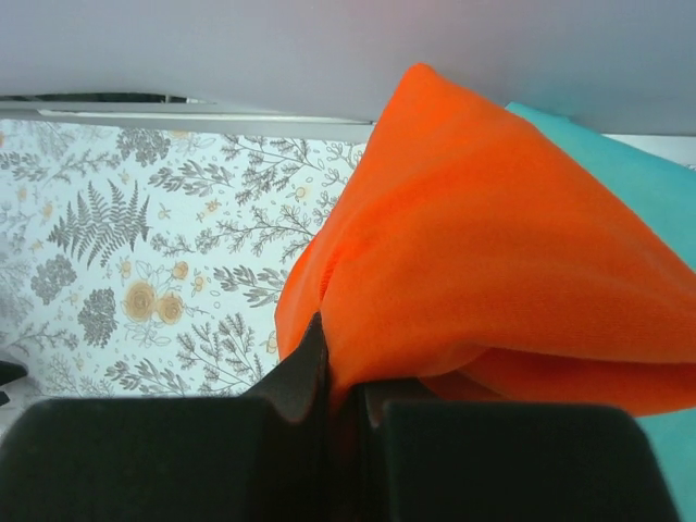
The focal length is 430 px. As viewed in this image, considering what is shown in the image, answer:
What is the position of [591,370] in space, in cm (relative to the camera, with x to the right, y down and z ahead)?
(7.0, 3.0, 12.3)

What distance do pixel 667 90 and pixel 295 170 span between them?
0.896 ft

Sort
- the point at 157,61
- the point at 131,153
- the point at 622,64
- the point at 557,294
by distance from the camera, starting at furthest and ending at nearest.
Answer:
the point at 131,153, the point at 157,61, the point at 622,64, the point at 557,294

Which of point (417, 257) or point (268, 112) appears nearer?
point (417, 257)

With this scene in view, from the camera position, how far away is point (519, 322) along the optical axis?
9.6 centimetres

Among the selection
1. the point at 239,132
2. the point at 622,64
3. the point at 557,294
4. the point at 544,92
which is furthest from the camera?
the point at 239,132

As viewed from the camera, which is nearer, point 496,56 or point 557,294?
point 557,294

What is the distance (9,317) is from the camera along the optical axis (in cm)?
49.9

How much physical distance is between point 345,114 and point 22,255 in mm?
426

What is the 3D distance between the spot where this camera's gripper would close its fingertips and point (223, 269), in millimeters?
272

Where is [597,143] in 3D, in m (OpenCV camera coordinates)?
(0.154, -0.076, 0.262)

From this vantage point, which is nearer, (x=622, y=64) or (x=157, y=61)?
(x=622, y=64)

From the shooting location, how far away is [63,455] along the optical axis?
3.1 cm

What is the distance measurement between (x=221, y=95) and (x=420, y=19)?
0.238 m

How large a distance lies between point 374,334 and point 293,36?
0.848ft

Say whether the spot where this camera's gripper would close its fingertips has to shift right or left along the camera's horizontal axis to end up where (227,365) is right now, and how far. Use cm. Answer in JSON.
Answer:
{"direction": "left", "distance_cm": 10.6}

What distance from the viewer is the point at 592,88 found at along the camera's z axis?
0.272m

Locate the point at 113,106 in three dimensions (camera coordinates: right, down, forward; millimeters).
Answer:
(-274, -186, 493)

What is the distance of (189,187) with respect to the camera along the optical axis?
425 mm

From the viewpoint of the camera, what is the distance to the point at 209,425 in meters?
0.033

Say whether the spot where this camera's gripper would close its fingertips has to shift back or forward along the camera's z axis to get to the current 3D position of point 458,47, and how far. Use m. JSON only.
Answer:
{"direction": "forward", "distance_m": 0.109}

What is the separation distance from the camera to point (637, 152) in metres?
0.260

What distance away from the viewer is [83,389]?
0.440m

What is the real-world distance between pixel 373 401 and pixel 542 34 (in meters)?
0.242

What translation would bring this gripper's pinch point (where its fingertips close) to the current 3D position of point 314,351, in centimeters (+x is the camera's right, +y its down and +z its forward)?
(-0.7, 0.2, -4.5)

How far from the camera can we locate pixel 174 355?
0.402 m
